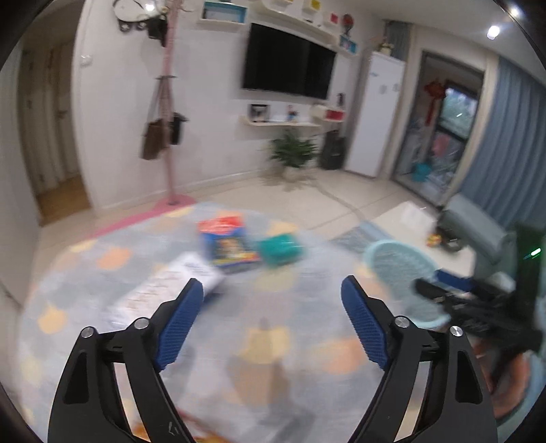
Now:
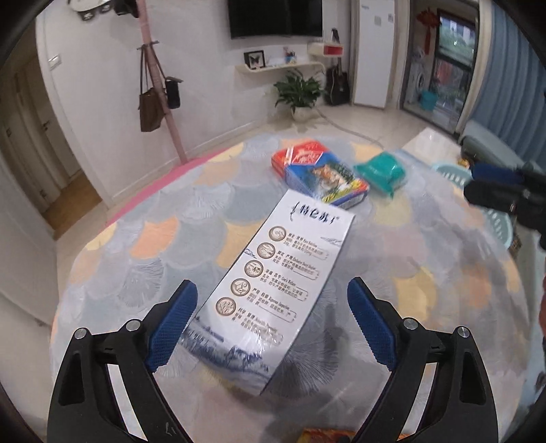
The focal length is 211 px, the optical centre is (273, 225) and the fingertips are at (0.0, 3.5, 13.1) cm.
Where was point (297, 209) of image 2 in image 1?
[188, 263]
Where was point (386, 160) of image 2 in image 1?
[285, 240]
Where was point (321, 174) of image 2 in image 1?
[221, 243]
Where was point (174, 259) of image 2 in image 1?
[123, 275]
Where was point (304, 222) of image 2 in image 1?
[187, 273]
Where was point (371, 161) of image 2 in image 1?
[274, 238]
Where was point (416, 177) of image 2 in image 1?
[316, 256]
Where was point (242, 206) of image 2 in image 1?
[169, 253]
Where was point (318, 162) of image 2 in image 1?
[225, 234]
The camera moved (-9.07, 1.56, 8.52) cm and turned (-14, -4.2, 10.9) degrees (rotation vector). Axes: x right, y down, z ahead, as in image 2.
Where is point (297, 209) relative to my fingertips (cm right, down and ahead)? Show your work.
Same point in image 1: (188, 263)
Lens distortion: too large to triangulate
Estimated depth ≈ 14.2 cm
Right of the camera = (x − centre x) × depth / focal length = (297 − 273) × 14.2 / 211 = 1.6 cm
Down from the camera = (y − centre y) × depth / focal length = (209 − 225) × 14.2 / 211 = -1.1 cm
Offset = (right, down, depth) − fingertips = (1.6, -1.1, 14.2) − (0.0, 3.5, 13.1) = (1.6, -4.6, 1.1) cm
Would the fingertips close on that exact spot? no
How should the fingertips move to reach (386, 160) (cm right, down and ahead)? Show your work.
Same point in image 1: (285, 240)
Lens distortion: too large to triangulate
Estimated depth ≈ 19.4 cm
Right of the camera ≈ 12.1 cm
Down from the camera ≈ -7.0 cm
Offset = (right, down, depth) − fingertips = (12.1, -7.0, 19.4) − (0.0, 3.5, 13.1) = (12.1, -10.5, 6.3) cm
Would the fingertips close on that exact spot? no
